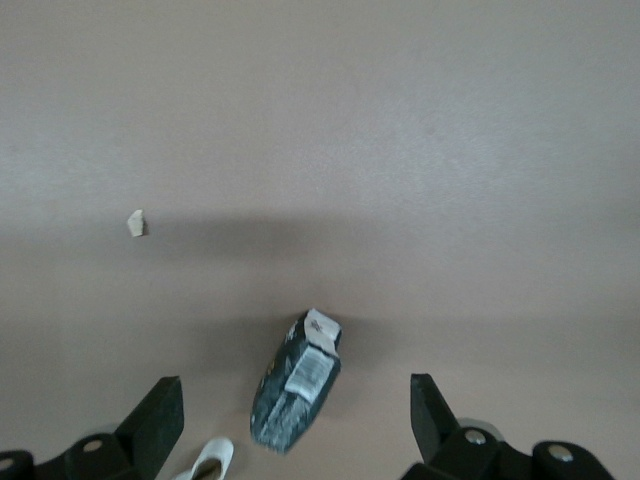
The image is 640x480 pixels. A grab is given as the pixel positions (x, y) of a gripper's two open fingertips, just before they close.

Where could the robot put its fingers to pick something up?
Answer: [[257, 352], [339, 395]]

